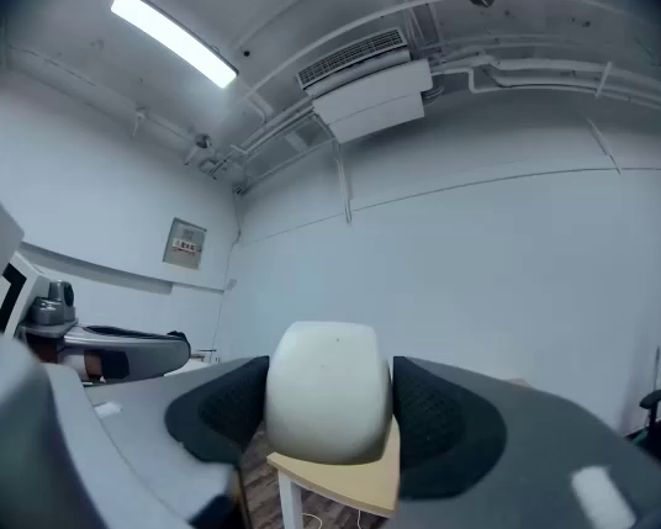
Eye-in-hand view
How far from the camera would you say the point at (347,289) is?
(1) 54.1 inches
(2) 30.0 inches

1

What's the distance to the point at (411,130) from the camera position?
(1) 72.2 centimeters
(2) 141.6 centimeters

2

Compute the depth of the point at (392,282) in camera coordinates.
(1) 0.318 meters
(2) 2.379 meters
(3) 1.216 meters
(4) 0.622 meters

3

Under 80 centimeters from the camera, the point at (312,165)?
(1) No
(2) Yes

1

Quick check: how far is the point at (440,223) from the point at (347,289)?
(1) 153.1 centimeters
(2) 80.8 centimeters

2

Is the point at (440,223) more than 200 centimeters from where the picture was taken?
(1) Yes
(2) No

2

